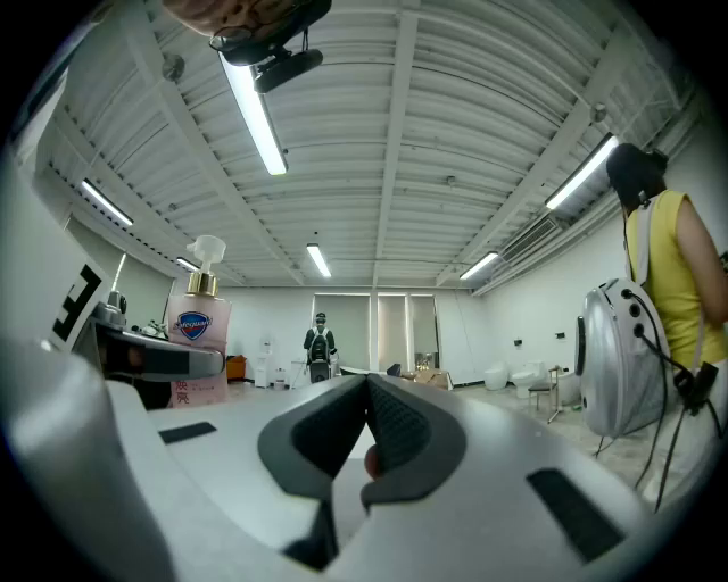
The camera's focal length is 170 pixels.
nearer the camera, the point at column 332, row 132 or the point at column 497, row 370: The point at column 332, row 132
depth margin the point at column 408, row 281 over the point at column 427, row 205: 2.55 m
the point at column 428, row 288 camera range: 5.07 m
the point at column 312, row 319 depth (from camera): 4.62 m
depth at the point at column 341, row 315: 4.85 m
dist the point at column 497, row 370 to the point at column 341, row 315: 4.40 m
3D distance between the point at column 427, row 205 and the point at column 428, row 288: 3.23 m
